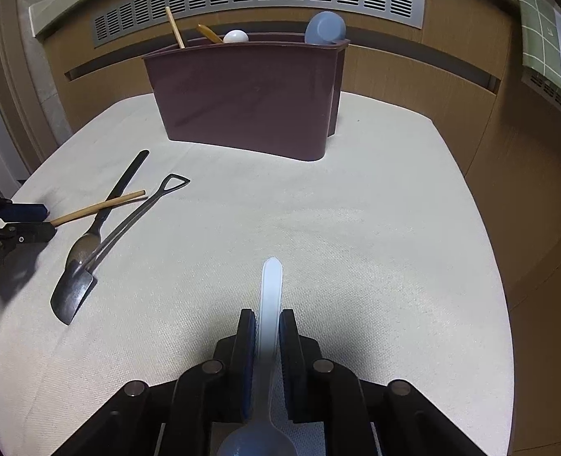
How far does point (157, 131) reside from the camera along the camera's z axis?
27.8 centimetres

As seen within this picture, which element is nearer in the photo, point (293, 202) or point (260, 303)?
point (260, 303)

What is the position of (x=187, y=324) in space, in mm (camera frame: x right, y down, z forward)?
(-49, 50, 121)

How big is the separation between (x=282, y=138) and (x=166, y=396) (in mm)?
201

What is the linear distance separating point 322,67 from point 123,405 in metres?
0.210

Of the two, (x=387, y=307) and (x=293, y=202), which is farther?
(x=293, y=202)

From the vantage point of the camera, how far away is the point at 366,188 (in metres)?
0.196

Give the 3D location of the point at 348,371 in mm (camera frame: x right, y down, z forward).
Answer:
(23, 46, 72)

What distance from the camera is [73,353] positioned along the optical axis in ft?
0.330

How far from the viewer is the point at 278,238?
0.161 meters

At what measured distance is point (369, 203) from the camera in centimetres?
18.4

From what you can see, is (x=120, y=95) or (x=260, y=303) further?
(x=120, y=95)

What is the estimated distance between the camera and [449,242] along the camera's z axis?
16.1cm

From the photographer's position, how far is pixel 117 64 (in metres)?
0.356

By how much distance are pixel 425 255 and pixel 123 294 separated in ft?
0.650

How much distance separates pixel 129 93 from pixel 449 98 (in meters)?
0.586

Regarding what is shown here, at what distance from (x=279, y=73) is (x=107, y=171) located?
0.658ft

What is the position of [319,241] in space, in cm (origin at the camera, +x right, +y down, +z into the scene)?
(2.5, 0.8, 15.9)

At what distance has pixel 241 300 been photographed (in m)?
0.132

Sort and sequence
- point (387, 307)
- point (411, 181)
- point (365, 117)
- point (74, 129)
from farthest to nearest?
1. point (74, 129)
2. point (365, 117)
3. point (411, 181)
4. point (387, 307)

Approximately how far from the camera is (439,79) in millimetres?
281

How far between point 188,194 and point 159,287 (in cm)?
8.2

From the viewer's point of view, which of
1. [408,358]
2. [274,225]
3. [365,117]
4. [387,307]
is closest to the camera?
[408,358]
